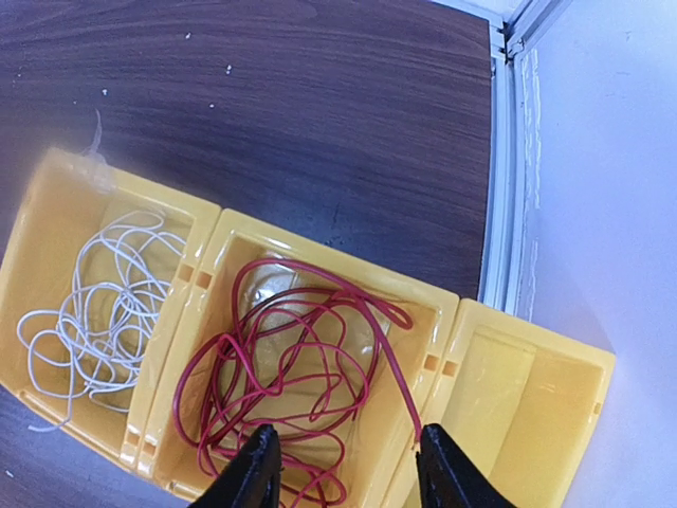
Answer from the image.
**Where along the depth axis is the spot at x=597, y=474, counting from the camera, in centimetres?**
15.0

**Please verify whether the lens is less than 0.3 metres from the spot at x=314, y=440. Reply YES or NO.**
YES

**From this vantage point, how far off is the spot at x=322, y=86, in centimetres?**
25.6

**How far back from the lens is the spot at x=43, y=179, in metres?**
0.155

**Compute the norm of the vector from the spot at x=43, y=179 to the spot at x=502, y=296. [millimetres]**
346

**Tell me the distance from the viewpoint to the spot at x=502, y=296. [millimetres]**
285

